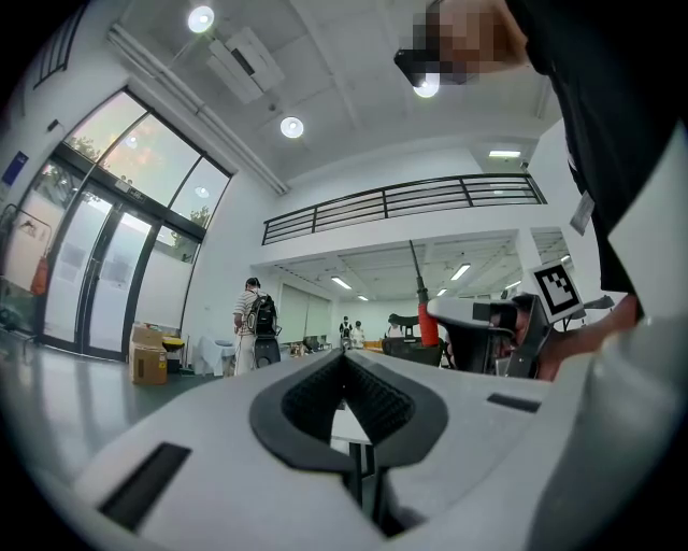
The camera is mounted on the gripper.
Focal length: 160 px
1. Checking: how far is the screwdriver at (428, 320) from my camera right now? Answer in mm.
194 millimetres
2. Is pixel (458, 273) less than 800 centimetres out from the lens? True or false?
true
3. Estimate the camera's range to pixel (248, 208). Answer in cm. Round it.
368 centimetres
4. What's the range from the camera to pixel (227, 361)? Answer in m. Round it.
1.59 metres
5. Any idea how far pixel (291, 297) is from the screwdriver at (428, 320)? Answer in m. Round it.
5.62 metres
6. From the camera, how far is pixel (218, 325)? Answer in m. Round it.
2.84 metres
